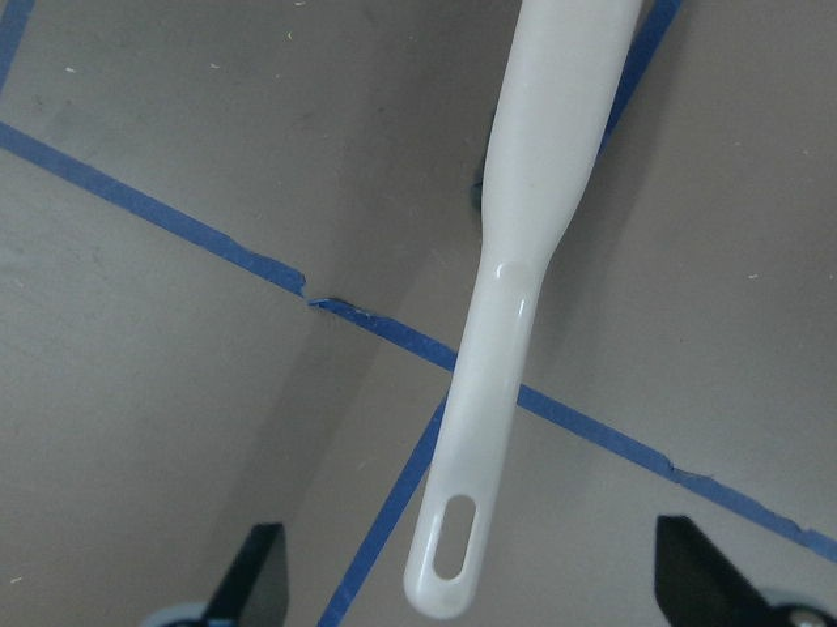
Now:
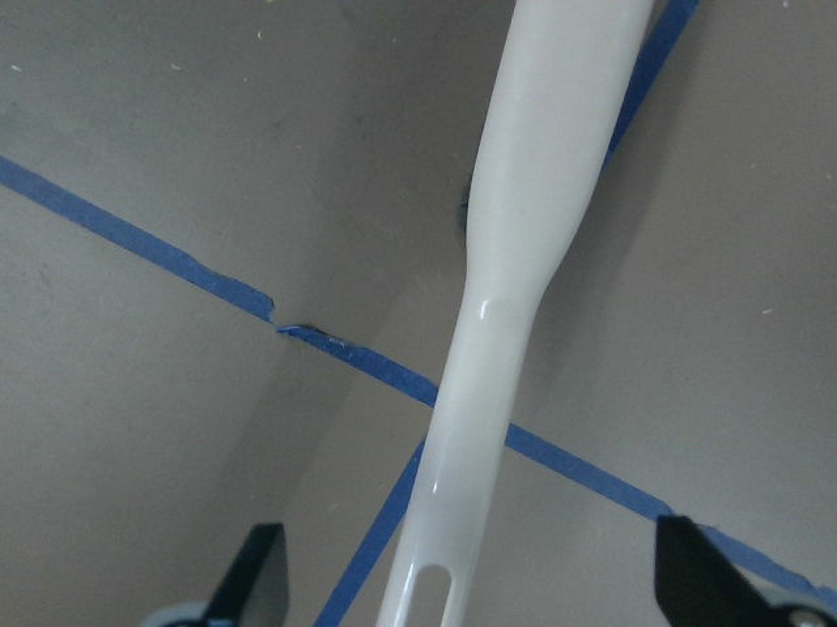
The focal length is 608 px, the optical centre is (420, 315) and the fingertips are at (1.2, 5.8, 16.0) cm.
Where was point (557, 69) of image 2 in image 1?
[560, 60]
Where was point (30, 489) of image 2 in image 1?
[84, 456]
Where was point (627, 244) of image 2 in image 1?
[624, 217]
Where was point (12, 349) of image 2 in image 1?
[67, 326]
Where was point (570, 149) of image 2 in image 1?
[572, 130]
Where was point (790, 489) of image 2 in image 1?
[779, 440]
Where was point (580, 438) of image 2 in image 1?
[584, 396]
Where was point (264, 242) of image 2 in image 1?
[296, 223]
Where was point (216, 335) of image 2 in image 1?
[253, 308]
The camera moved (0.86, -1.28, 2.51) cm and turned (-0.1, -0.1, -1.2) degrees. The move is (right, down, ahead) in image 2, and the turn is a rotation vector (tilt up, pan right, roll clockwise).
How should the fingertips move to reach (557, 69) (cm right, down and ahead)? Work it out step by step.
Match in image 1: (560, 60)
Lens distortion: small, but the shift is too small to rely on once the turn is undone
Estimated depth ≈ 17.5 cm
Right of the camera = (x − centre x) × depth / focal length = (557 − 420) × 17.5 / 608 = 3.9 cm
Down from the camera = (y − centre y) × depth / focal length = (69 − 315) × 17.5 / 608 = -7.1 cm
From the fingertips = (right, down, depth) − fingertips = (3.9, -7.1, 17.5) − (1.2, 5.8, 16.0) = (2.7, -12.9, 1.5) cm
Between the fingers? no
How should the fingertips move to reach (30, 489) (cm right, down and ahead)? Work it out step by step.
Match in image 1: (84, 456)
Lens distortion: small
With the camera's turn undone = (84, 456) rotated by (0.1, 0.1, 1.2) degrees = (83, 448)
Parallax in x = 83 − 30 = 53 px
Pixels from centre = 83 − 420 = -337 px
Depth = (focal length × move right − pixels from centre × move ahead) / parallax = (608 × 0.86 − (-337) × 2.51) / 53 = (522.88 − (-845.87)) / 53 = 1368.75 / 53 = 25.8 cm
Right of the camera = (x − centre x) × depth / focal length = (30 − 420) × 25.8 / 608 = -16.5 cm
Down from the camera = (y − centre y) × depth / focal length = (489 − 315) × 25.8 / 608 = 7.4 cm
From the fingertips = (right, down, depth) − fingertips = (-16.5, 7.4, 25.8) − (1.2, 5.8, 16.0) = (-17.7, 1.6, 9.8) cm
Between the fingers? no
